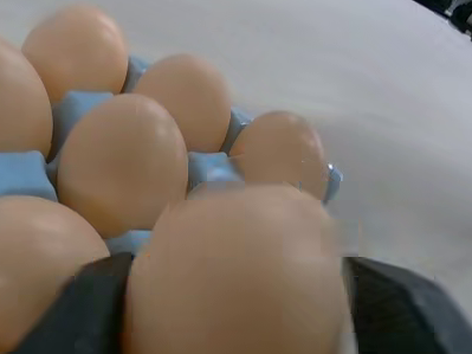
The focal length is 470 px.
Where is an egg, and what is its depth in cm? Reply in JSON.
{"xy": [234, 315], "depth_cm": 7.3}
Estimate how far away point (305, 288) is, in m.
0.08
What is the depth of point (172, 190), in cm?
14.7
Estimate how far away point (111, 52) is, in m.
0.17
